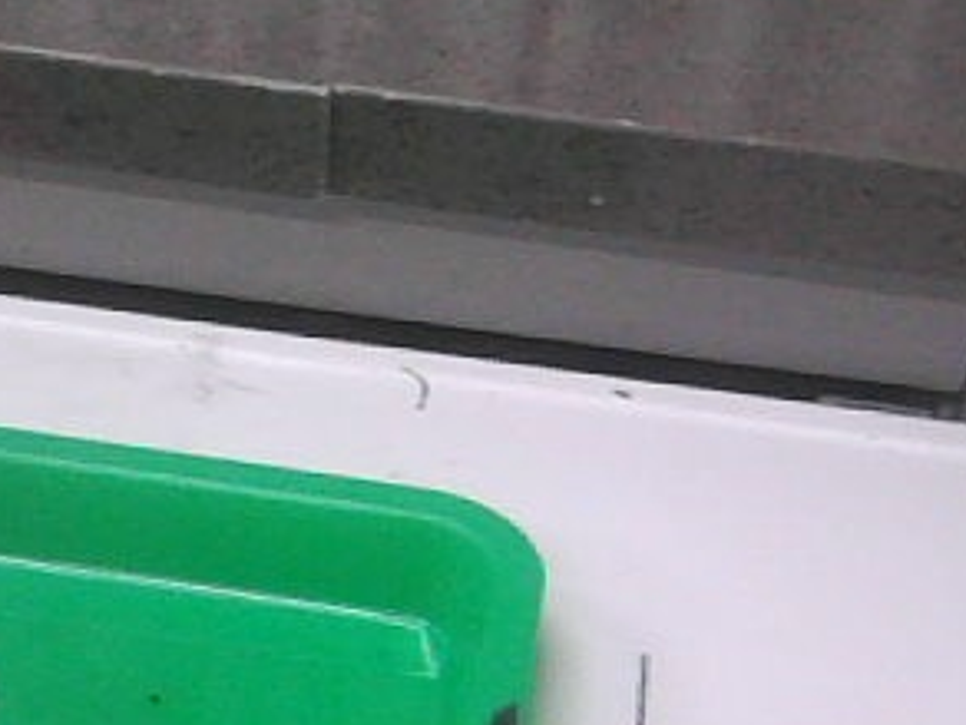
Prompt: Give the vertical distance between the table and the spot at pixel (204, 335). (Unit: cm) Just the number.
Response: 0.0

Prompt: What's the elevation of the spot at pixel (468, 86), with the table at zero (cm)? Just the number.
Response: 9.5

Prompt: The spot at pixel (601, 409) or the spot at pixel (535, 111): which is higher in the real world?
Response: spot at pixel (535, 111)

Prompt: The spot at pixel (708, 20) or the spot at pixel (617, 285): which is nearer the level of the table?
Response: spot at pixel (617, 285)

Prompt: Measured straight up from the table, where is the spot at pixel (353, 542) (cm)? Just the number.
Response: 2.1

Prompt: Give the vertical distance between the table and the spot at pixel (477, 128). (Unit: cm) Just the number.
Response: 8.9

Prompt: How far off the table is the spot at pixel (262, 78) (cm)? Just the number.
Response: 9.5

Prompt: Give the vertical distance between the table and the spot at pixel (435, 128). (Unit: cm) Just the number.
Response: 8.7

